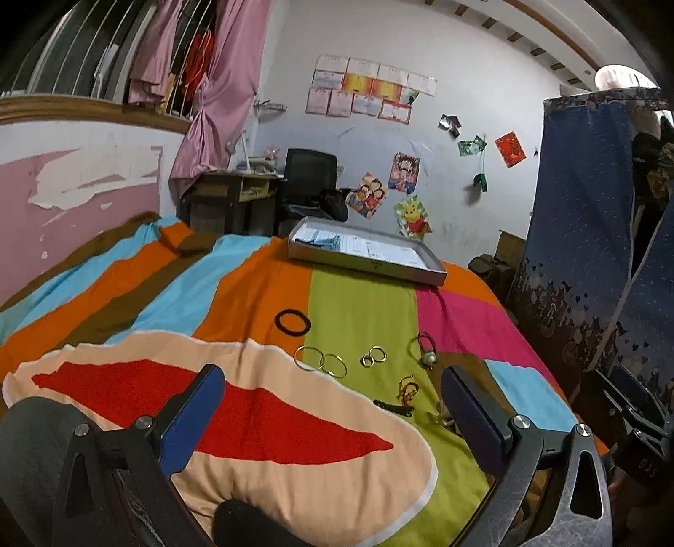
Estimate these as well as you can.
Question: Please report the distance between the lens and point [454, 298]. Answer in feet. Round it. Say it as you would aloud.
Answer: two feet

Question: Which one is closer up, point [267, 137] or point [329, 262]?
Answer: point [329, 262]

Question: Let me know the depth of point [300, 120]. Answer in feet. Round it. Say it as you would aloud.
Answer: seven feet

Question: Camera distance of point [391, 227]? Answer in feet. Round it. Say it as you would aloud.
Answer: eight feet

